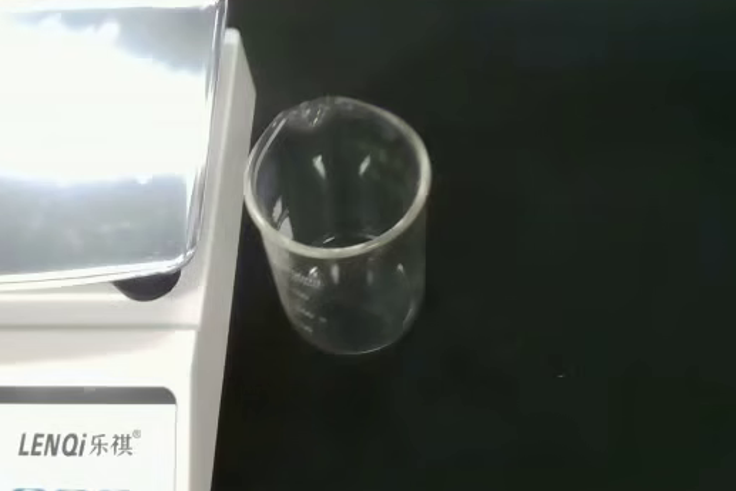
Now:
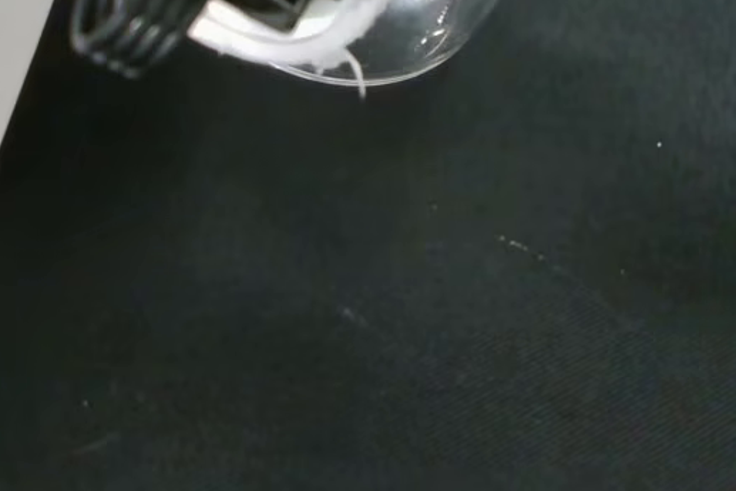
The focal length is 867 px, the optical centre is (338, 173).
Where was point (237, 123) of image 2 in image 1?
[312, 378]
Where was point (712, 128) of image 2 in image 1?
[535, 337]
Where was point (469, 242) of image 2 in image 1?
[420, 417]
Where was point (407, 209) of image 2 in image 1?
[392, 406]
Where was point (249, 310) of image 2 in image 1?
[329, 465]
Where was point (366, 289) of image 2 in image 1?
[377, 447]
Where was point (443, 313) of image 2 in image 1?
[411, 453]
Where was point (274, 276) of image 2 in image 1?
[337, 448]
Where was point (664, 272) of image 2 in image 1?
[512, 417]
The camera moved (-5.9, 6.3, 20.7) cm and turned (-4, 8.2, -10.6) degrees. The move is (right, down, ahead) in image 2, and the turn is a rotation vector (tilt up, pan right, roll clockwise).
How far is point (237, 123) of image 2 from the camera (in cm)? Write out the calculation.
In image 1: (312, 378)
Lens distortion: small
Corrected for the turn = (312, 378) rotated by (4, -8.2, 10.6) degrees = (156, 299)
Shift in y = 299 - 123 = 176 px
Pixels from centre = 299 - 173 = 126 px
Depth = (focal length · move down - pixels from centre · move ahead) / shift = (867 · 6.3 - 126 · 20.7) / 176 = (5462.1 - 2608.2) / 176 = 2853.9 / 176 = 16.2 cm
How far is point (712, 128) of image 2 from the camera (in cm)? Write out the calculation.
In image 1: (535, 337)
Lens distortion: small
Corrected for the turn = (535, 337) rotated by (4, -8.2, 10.6) degrees = (380, 294)
Shift in x = 380 - 712 = -332 px
Pixels from centre = 380 - 338 = 42 px
Depth = (focal length · move right - pixels from centre · move ahead) / shift = (867 · (-5.9) - 42 · 20.7) / (-332) = (-5115.3 - 869.4) / (-332) = -5984.7 / (-332) = 18.0 cm
